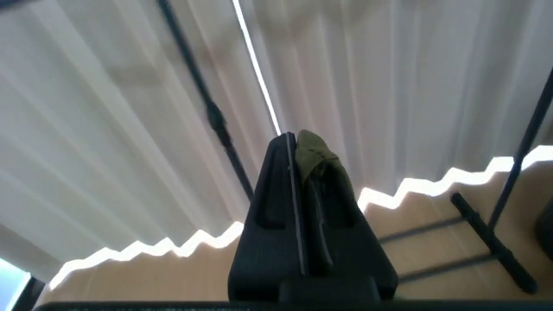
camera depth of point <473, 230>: 106.1 cm
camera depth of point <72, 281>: 135.1 cm
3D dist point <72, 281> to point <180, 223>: 65.1 cm
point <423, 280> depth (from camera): 98.9 cm
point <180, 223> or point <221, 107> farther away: point <180, 223>
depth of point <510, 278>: 92.7 cm
